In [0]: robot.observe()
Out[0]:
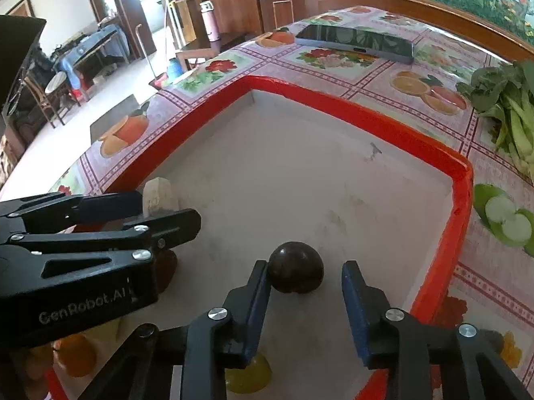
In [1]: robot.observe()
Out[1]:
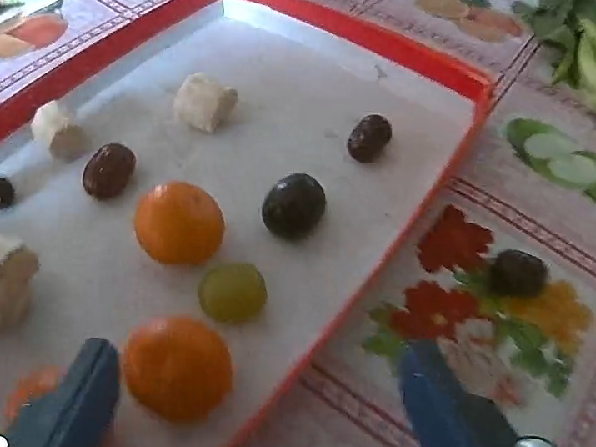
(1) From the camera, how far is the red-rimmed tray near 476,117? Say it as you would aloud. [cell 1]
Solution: Twenty-four centimetres.
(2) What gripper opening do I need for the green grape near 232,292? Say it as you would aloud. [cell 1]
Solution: Three centimetres.
